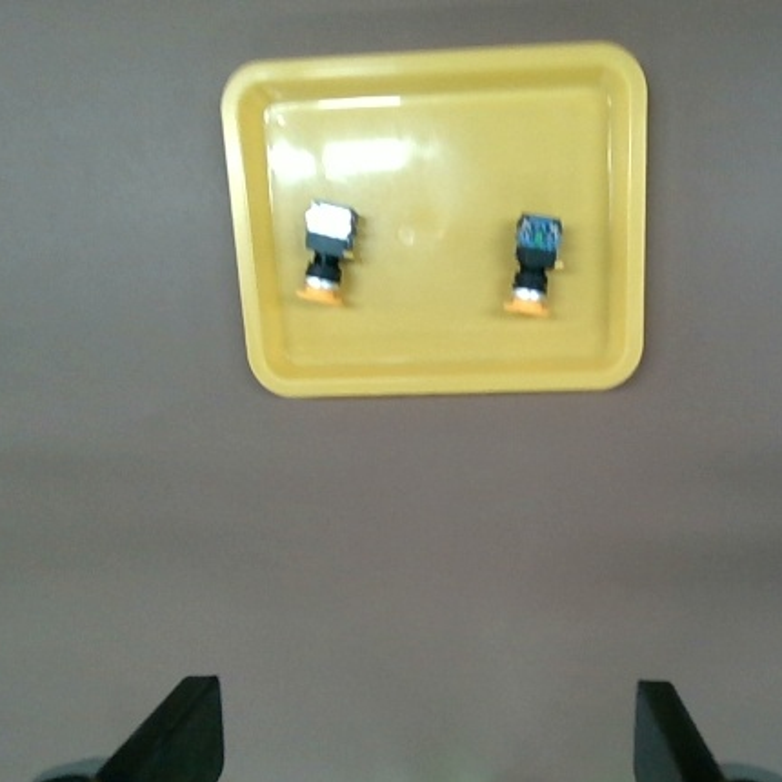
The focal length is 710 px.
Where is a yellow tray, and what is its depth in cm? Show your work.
Position in the image: (439, 144)
Edges: (236, 234), (644, 213)
Size in the image = sqrt((644 - 236)**2 + (234 - 213)**2) = 409 px
Physical size ~ 33.7 cm
Distance = focal length * physical size / size in the image = 710 * 33.7 / 409 = 58.5 cm
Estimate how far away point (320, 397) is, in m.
0.634
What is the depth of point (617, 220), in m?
0.583
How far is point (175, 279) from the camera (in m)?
0.617
